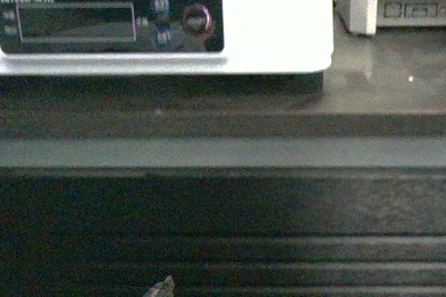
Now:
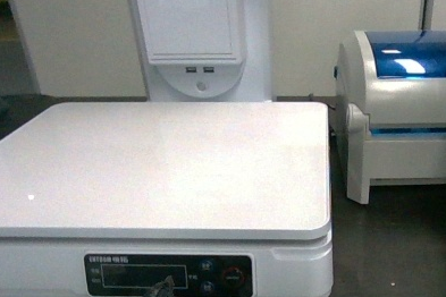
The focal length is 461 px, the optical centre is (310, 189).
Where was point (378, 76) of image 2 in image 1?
out of view
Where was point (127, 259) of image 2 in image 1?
out of view
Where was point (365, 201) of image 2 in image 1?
[372, 28]
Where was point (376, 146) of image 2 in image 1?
out of view
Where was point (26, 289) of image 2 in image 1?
out of view
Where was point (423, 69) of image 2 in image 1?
out of view
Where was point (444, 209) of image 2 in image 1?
out of view
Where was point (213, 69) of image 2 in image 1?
out of view
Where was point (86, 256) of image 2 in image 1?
out of view
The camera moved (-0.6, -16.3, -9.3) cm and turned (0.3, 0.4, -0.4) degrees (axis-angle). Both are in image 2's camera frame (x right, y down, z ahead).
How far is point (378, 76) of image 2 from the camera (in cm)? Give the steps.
In image 1: out of view, so can't triangulate
Depth by eye ~ 47.8 cm
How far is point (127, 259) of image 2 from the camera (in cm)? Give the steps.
In image 1: out of view, so can't triangulate
Depth by eye ~ 35.2 cm
